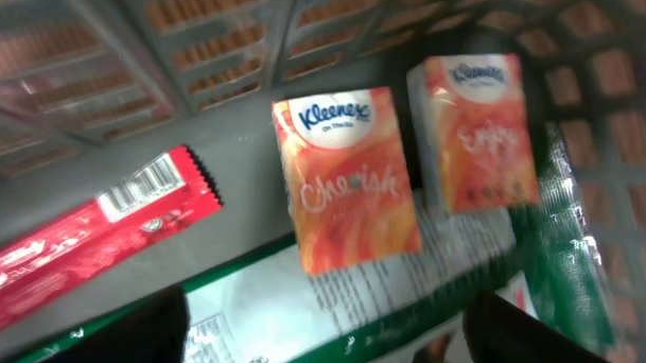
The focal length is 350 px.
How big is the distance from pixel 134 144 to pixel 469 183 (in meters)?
0.146

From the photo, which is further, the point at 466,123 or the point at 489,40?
the point at 489,40

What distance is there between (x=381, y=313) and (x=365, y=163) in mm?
79

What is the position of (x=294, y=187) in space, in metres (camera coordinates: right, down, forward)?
(-0.012, 0.002, 0.140)

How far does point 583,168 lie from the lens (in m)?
0.182

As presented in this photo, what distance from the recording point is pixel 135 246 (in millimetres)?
147

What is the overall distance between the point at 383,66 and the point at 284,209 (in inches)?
3.35

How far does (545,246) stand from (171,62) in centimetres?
20.9

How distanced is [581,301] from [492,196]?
10.6 centimetres

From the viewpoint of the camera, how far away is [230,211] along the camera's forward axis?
16.0 centimetres

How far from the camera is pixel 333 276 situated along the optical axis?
0.542ft

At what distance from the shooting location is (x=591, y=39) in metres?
0.153

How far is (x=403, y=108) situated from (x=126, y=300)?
159 millimetres

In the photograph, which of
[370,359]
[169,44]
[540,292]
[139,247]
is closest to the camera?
[169,44]

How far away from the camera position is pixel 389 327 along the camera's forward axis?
17.2cm

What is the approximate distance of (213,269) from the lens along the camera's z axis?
0.159 meters

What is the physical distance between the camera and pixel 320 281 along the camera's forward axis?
16.4 cm

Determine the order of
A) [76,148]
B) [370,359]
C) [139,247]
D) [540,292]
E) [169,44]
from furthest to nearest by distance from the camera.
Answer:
1. [540,292]
2. [370,359]
3. [139,247]
4. [76,148]
5. [169,44]

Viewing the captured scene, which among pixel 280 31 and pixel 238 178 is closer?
pixel 280 31

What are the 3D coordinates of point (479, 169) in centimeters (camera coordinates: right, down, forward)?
(7.1, -0.6, 15.6)

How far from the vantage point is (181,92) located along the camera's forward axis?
0.113m

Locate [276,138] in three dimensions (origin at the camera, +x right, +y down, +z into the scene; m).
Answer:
(-0.022, -0.020, 0.164)

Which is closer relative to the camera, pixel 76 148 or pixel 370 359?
pixel 76 148
